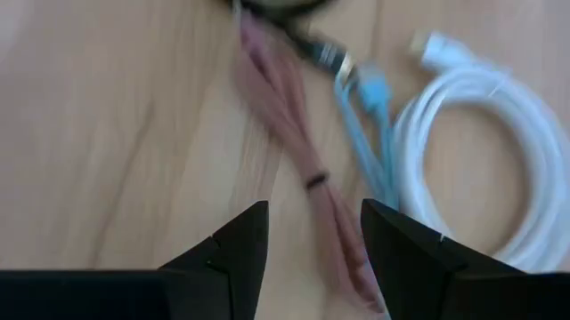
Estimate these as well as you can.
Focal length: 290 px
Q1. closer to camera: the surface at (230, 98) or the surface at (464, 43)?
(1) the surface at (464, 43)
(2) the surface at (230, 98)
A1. 2

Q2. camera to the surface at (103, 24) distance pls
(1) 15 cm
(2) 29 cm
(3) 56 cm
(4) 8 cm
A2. 1

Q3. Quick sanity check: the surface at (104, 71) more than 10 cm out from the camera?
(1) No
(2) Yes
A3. 2

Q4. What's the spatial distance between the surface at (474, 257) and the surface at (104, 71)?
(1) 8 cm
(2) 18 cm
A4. 2

